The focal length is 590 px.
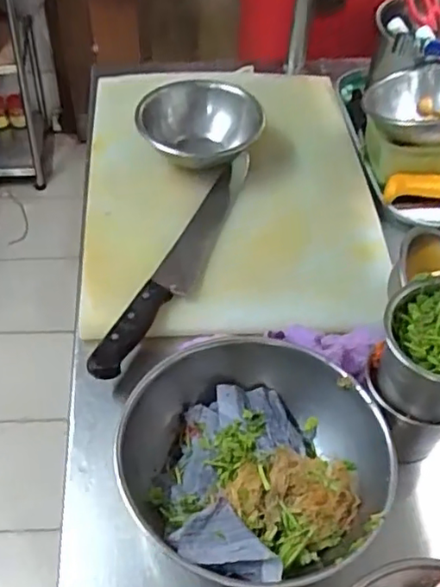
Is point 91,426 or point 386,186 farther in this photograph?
point 386,186

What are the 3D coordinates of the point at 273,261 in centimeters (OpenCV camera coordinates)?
(6.0, -3.4, 71.0)

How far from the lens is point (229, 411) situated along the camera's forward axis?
52.2 cm

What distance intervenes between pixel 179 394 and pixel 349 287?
244 mm

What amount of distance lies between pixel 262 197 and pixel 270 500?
1.362 ft

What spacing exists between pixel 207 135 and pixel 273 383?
400 millimetres

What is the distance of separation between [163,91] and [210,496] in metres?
0.550

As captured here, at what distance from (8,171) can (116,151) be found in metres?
1.526

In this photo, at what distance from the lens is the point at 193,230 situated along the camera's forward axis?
71.7 centimetres

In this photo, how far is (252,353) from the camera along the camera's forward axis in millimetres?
532

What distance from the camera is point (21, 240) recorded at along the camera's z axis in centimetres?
205.5

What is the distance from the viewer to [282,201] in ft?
2.486

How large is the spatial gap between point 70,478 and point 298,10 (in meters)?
0.776

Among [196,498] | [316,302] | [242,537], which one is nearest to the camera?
[242,537]

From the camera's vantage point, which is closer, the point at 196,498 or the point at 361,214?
the point at 196,498

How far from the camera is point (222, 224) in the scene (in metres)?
0.729

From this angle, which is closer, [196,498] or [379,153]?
[196,498]

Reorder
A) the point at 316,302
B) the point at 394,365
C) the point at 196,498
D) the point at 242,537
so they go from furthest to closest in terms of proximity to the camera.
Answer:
the point at 316,302, the point at 394,365, the point at 196,498, the point at 242,537

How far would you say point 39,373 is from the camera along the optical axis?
1703 millimetres

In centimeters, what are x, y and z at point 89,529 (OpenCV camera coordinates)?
(-11.6, 20.9, 49.1)

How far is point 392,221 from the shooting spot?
78.7cm

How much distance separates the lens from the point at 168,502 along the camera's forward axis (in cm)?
47.0

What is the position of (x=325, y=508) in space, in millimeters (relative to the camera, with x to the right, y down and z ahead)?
(84, 171, 451)
